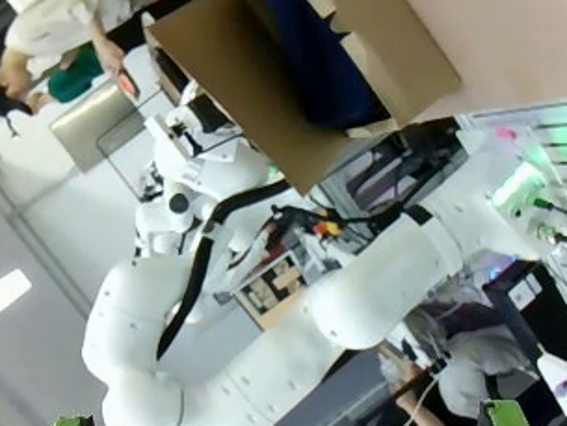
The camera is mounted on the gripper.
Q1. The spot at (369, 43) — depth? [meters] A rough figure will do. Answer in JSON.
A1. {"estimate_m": 0.65}

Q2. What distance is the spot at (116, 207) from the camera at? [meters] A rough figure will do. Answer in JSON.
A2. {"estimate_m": 5.55}

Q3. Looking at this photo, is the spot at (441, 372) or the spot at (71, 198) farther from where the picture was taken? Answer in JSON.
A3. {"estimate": "spot at (71, 198)"}

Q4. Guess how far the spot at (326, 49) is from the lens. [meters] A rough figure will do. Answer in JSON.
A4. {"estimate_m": 0.78}

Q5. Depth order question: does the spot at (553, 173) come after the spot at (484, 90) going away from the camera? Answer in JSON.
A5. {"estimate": true}

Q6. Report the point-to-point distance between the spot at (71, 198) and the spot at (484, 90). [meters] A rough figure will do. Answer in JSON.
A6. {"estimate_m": 5.21}

